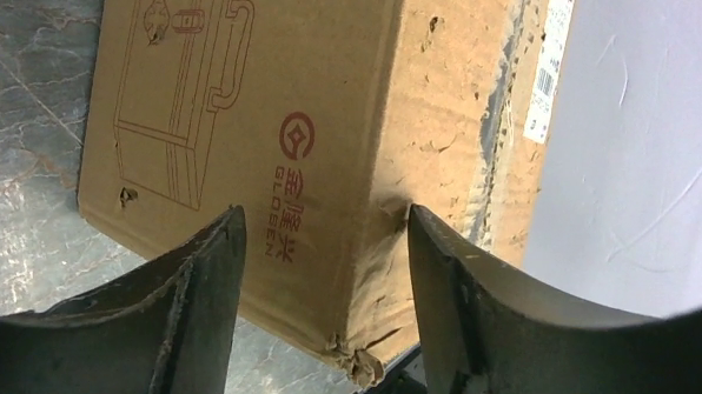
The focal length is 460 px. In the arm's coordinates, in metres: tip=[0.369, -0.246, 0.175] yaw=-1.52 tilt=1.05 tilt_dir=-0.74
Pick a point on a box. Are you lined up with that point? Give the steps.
Box: pixel (316, 39)
Where the gripper would land, going straight down: (325, 218)
Gap right in the image ≈ 0.003 m
Gap up in the image ≈ 0.057 m
Image right, in the arm's axes = (cos(yaw), sin(yaw)) = (cos(-1.52), sin(-1.52)) = (0.051, -0.999)
Image up, in the arm's axes = (-sin(yaw), cos(yaw)) = (0.999, 0.051)
Move = gap right × image right + gap up × image up = 0.003 × (0.051, -0.999) + 0.057 × (0.999, 0.051) = (0.057, 0.000) m
Goal = tip + move = (0.369, -0.246) + (0.057, 0.000) = (0.426, -0.246) m
Length of the move = √(0.057² + 0.000²) = 0.057 m
Lined up (within 0.02 m)? 0.057 ≥ 0.02, so no
